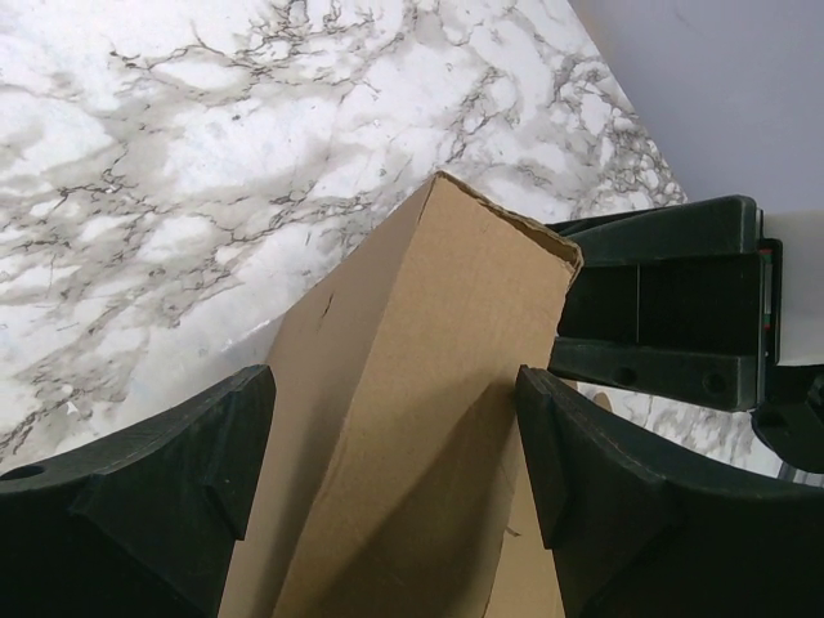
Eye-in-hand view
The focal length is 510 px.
The cardboard located at (x=384, y=515) is located 0.039 meters from the end effector's fingertips.
